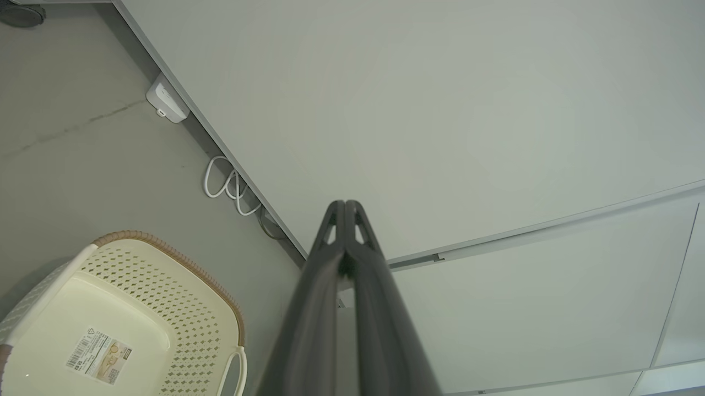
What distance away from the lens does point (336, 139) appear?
66.2 centimetres

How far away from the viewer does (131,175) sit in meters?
0.52

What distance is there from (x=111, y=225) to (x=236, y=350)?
30.6 centimetres

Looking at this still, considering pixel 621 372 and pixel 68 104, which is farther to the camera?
pixel 621 372

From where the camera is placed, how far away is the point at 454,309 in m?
1.03

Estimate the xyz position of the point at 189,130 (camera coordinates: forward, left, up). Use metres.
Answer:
(0.693, 0.416, 0.154)

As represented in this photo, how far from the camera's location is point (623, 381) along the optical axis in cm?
117.3

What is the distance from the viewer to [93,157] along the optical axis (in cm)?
46.0

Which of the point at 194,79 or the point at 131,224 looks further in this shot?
the point at 194,79

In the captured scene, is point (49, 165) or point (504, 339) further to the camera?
point (504, 339)

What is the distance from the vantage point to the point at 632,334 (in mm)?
1032

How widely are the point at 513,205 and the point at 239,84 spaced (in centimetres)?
77.3

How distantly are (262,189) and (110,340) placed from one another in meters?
0.45

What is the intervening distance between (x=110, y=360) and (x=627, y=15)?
3.514 feet

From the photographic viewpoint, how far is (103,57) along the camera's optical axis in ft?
1.73

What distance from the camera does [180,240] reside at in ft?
1.89

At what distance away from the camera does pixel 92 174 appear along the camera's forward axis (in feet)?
1.48

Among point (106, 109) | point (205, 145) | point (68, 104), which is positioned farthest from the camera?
point (205, 145)

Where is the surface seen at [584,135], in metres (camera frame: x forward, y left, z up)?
(0.620, -0.554, 0.129)

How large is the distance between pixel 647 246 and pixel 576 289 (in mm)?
252

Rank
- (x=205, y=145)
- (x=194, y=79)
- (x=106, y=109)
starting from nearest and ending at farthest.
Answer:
(x=106, y=109) → (x=194, y=79) → (x=205, y=145)

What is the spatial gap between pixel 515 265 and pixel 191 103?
3.458 ft

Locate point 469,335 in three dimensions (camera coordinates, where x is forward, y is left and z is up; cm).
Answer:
(111.7, -50.2, -61.6)
